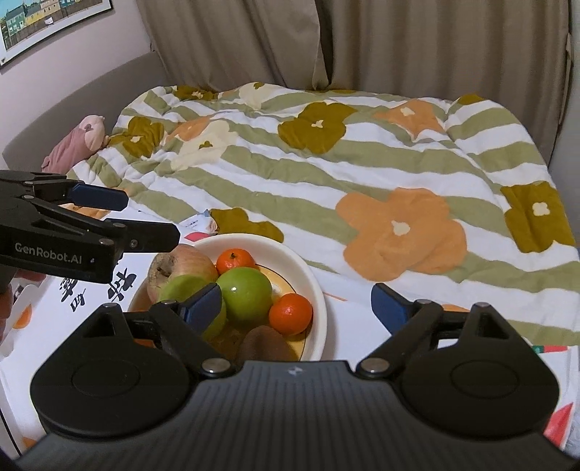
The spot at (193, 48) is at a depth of 125 cm.
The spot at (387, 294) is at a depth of 12 cm.
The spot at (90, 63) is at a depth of 97 cm.
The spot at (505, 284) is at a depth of 37 cm.
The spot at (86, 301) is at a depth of 29 cm.
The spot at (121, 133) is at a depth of 107 cm.
